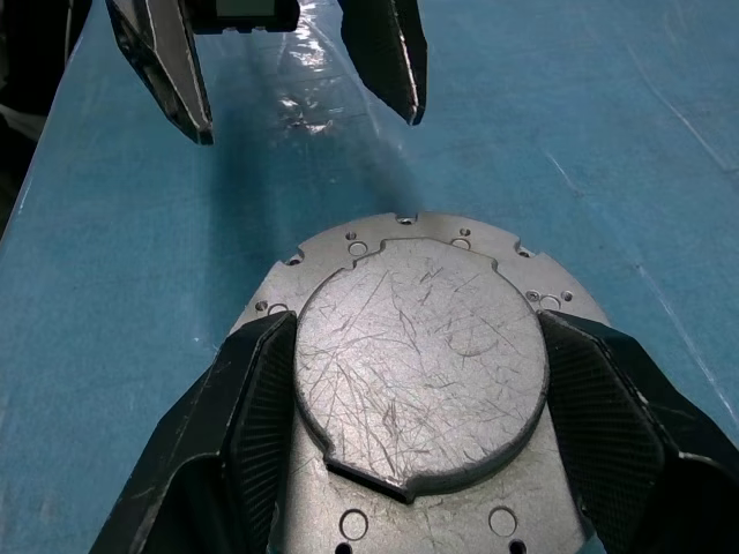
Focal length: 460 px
### how much farther is pixel x=62, y=80 compared to pixel x=693, y=176
Report lengths in mm.
71 millimetres

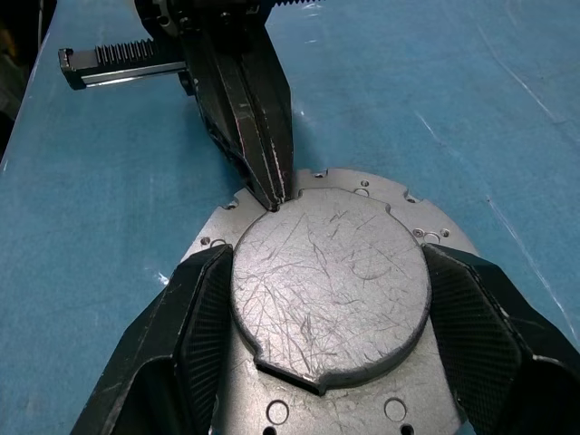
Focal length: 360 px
### how much farther is pixel x=99, y=33 compared to pixel x=258, y=43
Report lengths in mm.
137 millimetres

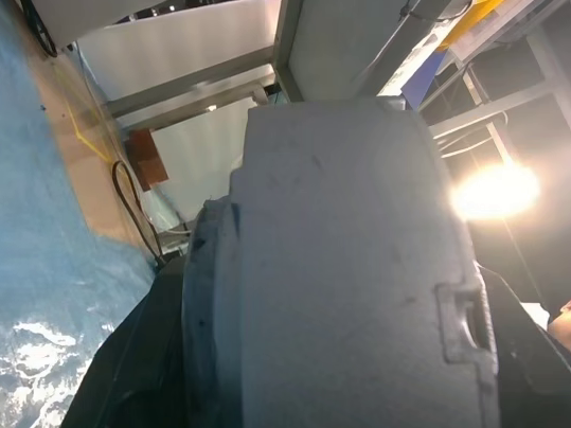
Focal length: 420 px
### how much farther is pixel x=154, y=69 compared to pixel x=77, y=323
Report lengths in mm.
611 millimetres

